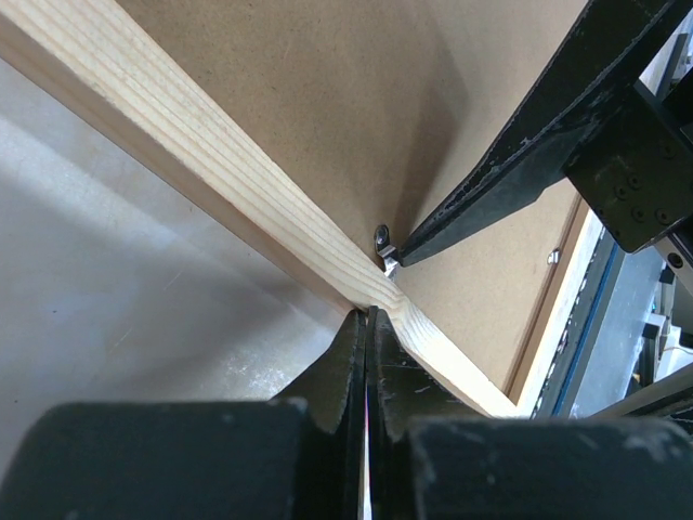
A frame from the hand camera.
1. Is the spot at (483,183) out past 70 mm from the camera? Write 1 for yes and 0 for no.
1
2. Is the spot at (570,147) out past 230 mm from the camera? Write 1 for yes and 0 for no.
0
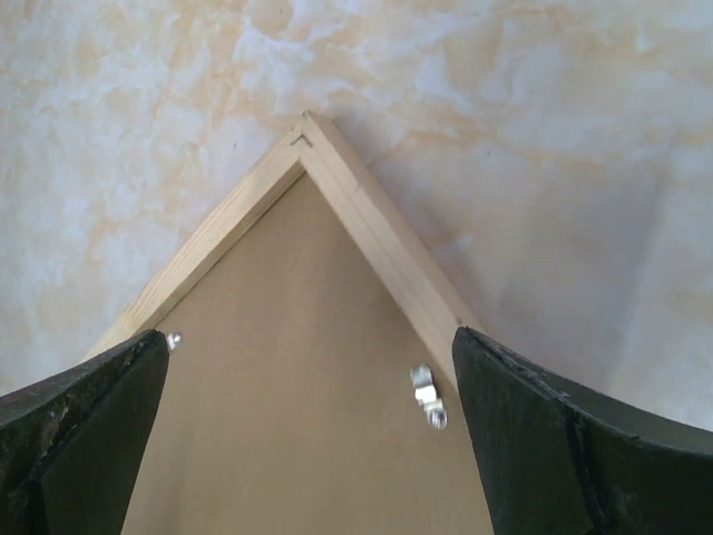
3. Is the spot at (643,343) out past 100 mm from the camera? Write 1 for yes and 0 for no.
1
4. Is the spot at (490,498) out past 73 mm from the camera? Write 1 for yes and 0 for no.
1
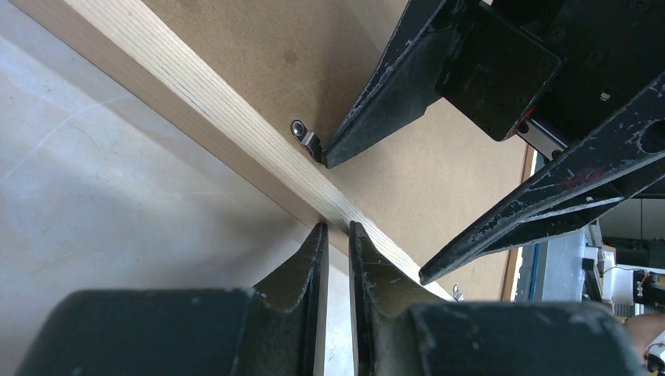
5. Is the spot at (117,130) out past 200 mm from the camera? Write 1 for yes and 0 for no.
0
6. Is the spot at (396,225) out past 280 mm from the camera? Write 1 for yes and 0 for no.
0
